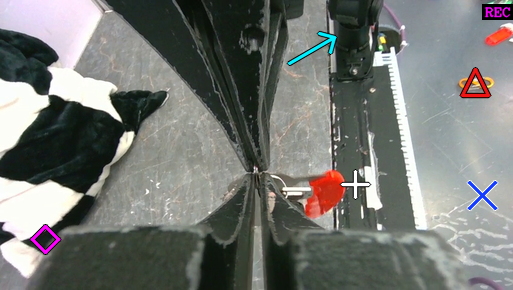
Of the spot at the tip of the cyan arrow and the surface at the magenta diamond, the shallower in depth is the surface at the magenta diamond.
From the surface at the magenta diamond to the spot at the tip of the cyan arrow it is 0.684 metres.
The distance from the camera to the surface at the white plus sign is 0.428 metres.
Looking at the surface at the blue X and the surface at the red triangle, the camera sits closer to the surface at the blue X.
